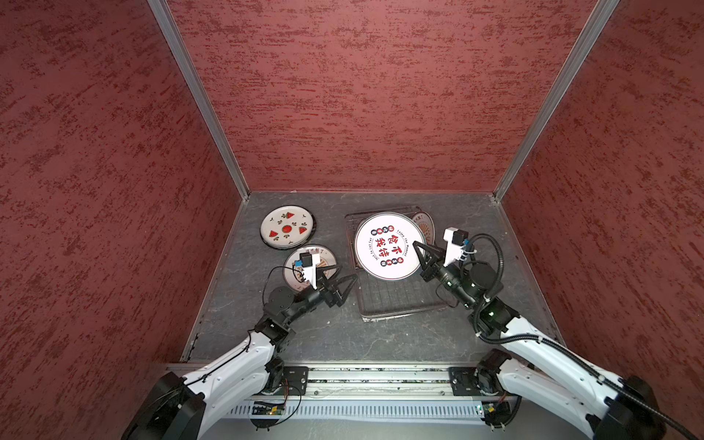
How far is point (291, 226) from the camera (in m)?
1.08
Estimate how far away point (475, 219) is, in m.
1.16
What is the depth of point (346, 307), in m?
0.90
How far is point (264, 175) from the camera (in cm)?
121.0
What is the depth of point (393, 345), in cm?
82.3
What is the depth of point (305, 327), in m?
0.86
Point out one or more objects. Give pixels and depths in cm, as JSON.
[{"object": "strawberry pattern white plate", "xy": [284, 226], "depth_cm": 108.3}]
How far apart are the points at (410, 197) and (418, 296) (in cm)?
49.4
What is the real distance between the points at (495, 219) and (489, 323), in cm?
71.4
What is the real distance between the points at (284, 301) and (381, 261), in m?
0.29
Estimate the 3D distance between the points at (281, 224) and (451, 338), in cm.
75.1
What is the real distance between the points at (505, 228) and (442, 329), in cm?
57.0
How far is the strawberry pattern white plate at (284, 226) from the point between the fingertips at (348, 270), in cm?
45.6
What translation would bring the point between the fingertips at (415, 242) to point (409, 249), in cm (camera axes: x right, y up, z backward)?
-1.7, -1.9, -0.8
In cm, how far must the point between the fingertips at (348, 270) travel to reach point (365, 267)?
5.1
